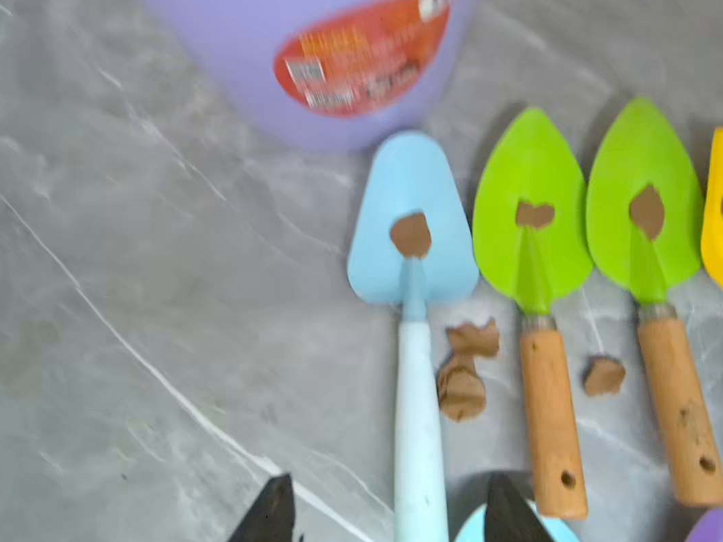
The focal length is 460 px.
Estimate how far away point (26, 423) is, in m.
0.252
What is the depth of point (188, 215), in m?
0.277
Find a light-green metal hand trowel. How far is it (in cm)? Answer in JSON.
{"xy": [645, 194], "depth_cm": 26.5}
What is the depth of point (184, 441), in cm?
24.7
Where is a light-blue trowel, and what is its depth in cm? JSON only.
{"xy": [410, 257], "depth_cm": 26.4}
